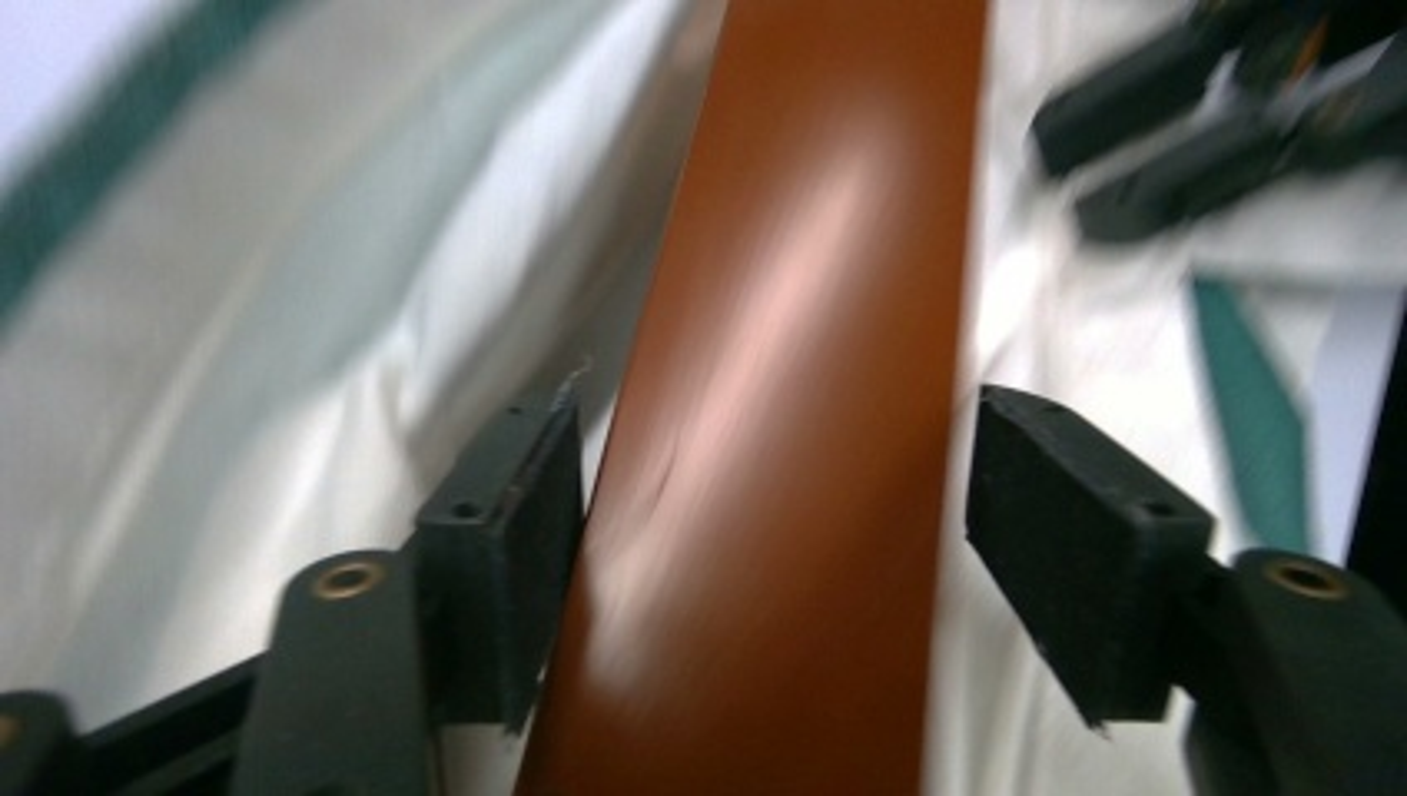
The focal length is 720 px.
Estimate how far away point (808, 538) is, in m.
0.079
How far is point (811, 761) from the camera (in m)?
0.071
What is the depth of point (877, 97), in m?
0.096
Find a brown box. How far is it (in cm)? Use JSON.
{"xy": [798, 412], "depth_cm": 8.3}
